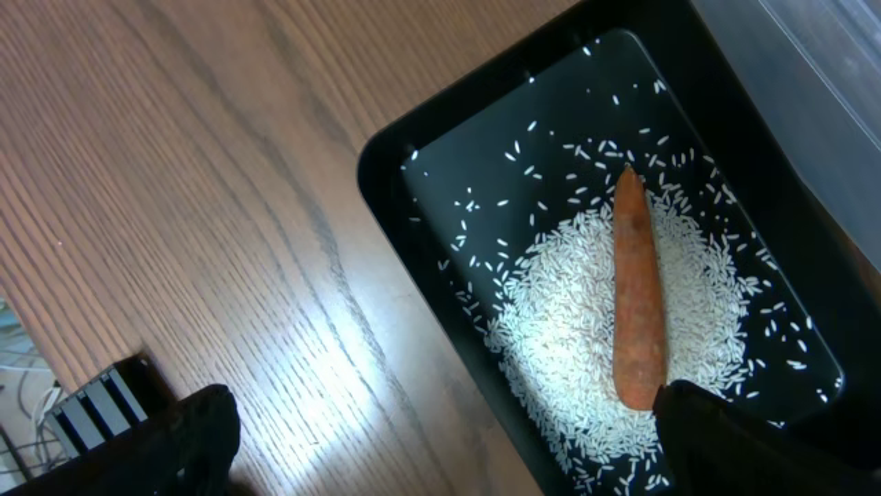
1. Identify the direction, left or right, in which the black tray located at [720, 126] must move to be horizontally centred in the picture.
Left
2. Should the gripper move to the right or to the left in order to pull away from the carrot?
Left
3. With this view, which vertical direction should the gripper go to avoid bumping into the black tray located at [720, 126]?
Down
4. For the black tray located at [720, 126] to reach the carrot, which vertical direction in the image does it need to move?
Down
